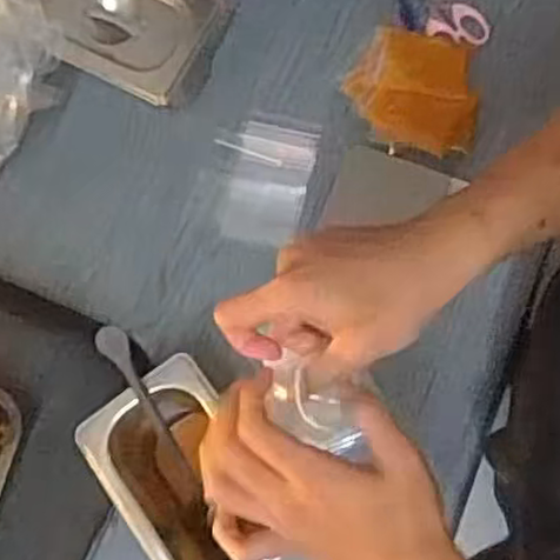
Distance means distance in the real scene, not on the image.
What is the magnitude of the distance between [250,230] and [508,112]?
0.902ft

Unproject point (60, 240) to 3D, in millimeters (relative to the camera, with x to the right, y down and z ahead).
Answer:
(-210, -38, 835)

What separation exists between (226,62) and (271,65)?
0.145ft

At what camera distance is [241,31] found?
855 millimetres

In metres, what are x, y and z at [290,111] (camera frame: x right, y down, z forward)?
(0.010, -0.165, 0.828)

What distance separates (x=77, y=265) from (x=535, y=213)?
1.663 feet

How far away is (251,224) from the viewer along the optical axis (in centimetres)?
81.1

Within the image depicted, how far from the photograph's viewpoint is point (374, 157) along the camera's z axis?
0.79 m

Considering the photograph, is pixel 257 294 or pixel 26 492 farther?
pixel 26 492

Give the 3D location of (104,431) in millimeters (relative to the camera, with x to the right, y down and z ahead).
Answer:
(-139, 121, 684)

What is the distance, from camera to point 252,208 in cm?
81.4

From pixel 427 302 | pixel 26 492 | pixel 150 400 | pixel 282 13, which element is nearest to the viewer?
pixel 427 302

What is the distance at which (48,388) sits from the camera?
0.80 m

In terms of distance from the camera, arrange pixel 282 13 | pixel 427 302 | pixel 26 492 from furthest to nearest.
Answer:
1. pixel 282 13
2. pixel 26 492
3. pixel 427 302

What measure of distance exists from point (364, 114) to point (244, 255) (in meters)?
0.18

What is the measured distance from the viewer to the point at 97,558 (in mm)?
748

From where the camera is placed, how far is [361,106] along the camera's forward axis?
0.80 meters

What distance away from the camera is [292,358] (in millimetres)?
495

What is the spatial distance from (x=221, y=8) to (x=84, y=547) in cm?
49.9

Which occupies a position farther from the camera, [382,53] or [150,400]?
[382,53]

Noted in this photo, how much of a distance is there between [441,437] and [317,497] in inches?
11.75

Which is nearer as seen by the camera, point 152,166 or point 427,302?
point 427,302

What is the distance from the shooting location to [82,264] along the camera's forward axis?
82.4 cm
